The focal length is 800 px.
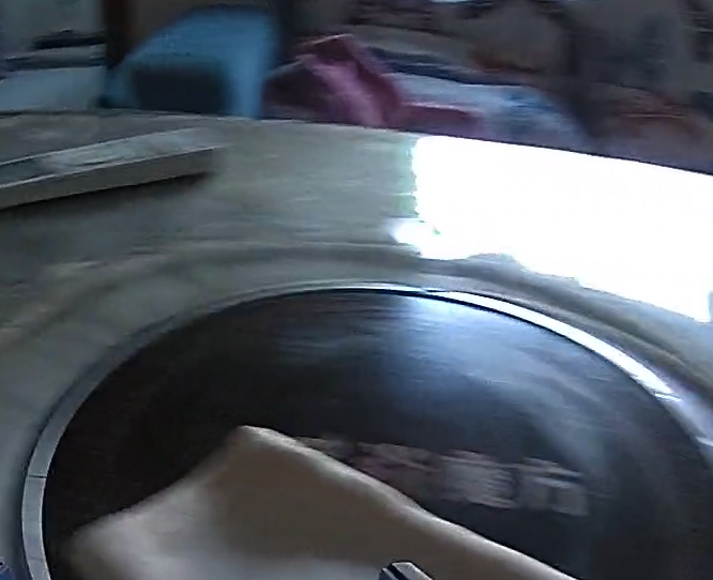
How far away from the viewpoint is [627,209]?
0.48m

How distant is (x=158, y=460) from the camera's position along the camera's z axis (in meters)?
0.25

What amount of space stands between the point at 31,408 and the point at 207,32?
1340 mm

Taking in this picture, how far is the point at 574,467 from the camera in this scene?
0.27 meters

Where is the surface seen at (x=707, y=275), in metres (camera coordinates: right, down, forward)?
(0.194, -0.012, 0.410)

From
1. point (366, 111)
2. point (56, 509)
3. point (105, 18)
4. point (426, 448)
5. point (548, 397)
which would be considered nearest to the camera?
point (56, 509)

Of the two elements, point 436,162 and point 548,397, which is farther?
point 436,162

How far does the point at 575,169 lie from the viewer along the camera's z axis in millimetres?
535

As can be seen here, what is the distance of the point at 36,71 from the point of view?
11.117 ft

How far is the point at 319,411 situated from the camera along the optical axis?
0.28 m

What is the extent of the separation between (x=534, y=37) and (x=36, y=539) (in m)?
1.76

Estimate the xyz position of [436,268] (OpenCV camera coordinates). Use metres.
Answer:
(0.039, -0.011, 0.383)

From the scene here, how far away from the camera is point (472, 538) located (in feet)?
0.71

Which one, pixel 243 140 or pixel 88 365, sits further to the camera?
pixel 243 140

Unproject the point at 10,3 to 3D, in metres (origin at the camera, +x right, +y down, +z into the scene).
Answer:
(-1.801, -1.618, 3.857)

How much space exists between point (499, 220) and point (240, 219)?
0.14 m

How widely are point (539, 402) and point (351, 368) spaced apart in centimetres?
7.3

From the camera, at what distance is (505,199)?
1.541ft

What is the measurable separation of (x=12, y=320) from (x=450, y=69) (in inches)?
60.71

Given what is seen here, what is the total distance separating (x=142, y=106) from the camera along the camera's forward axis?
47.82 inches

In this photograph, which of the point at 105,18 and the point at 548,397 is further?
the point at 105,18

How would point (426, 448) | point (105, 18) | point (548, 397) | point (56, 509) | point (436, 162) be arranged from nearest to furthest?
point (56, 509)
point (426, 448)
point (548, 397)
point (436, 162)
point (105, 18)

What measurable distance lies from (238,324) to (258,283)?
0.116 ft
